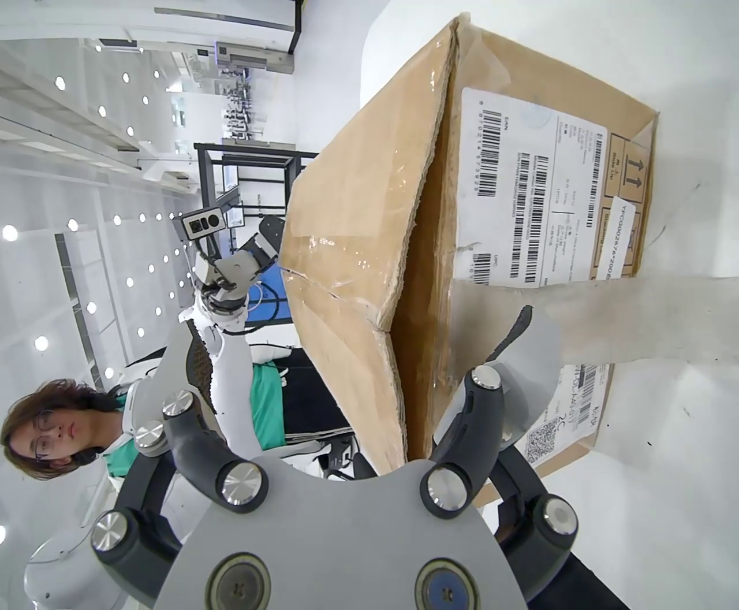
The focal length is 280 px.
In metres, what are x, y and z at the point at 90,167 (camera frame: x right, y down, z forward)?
(-4.104, -2.009, 3.937)

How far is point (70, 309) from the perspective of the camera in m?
3.525

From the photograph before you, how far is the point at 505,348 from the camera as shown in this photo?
8.5 cm

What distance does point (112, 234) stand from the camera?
4350 mm

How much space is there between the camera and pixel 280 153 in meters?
1.182

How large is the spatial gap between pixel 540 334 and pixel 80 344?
526.5 centimetres

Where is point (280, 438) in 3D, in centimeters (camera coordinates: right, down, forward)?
(-24.2, 41.8, 83.3)

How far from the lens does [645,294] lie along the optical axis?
0.167m

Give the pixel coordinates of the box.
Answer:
[358, 190]

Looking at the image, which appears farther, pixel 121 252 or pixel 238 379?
pixel 121 252

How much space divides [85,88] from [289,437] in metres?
5.715

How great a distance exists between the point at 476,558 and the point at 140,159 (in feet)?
21.563

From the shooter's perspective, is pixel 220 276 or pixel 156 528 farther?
pixel 220 276

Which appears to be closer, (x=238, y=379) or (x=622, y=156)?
(x=622, y=156)

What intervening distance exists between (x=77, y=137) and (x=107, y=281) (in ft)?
6.969

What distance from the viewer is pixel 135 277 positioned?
188.81 inches

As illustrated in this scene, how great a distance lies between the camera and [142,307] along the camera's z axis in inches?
191.36

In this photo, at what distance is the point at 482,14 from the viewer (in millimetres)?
253
